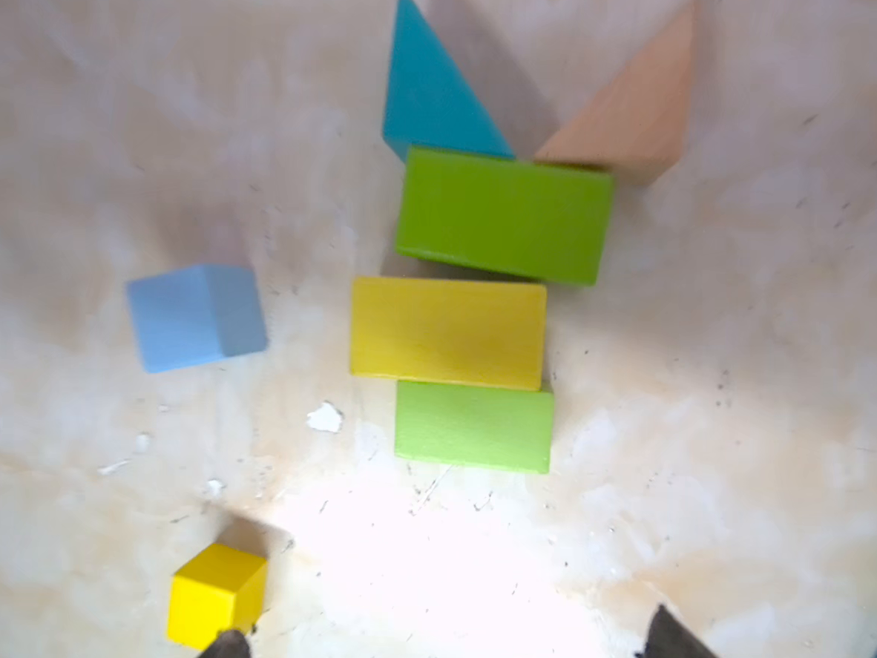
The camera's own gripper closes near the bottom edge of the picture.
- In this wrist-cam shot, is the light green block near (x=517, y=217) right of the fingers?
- Yes
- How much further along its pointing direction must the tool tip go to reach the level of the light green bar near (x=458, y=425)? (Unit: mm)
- About 73 mm
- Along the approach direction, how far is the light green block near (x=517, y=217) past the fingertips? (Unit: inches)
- About 3.4 in
